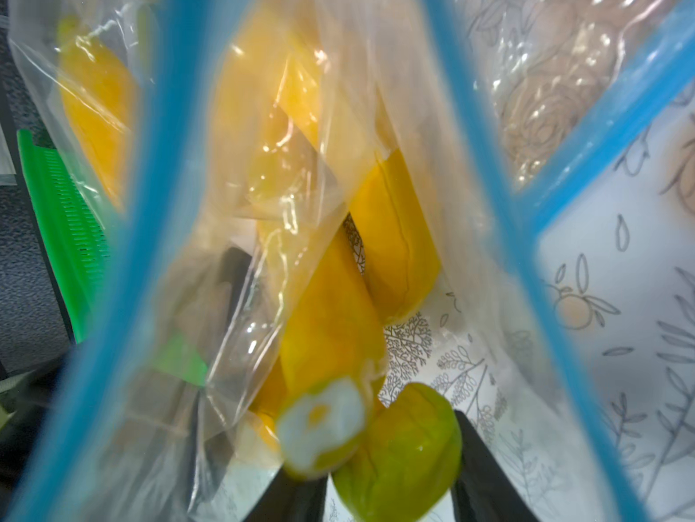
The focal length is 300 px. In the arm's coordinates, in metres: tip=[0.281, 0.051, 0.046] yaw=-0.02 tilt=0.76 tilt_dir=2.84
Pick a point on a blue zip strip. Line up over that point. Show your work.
Blue zip strip: pixel (693, 35)
Going straight down, the gripper lands at: (448, 370)
Error right in the picture ≈ 0.050 m
Error up in the picture ≈ 0.100 m
Picture right, in the arm's axes = (cos(yaw), sin(yaw)) = (cos(-0.02), sin(-0.02)) = (1.000, -0.020)
Picture up, in the arm's axes = (-sin(yaw), cos(yaw)) = (0.020, 1.000)
Move = error right × picture right + error up × picture up = 0.050 × (1.000, -0.020) + 0.100 × (0.020, 1.000) = (0.052, 0.099) m
New position = tip + move = (0.281, 0.051) + (0.052, 0.099) = (0.333, 0.150) m
Distance to move = √(0.052² + 0.099²) = 0.112 m
Lined up before moving (within 0.02 m)? 0.112 ≥ 0.02, so no
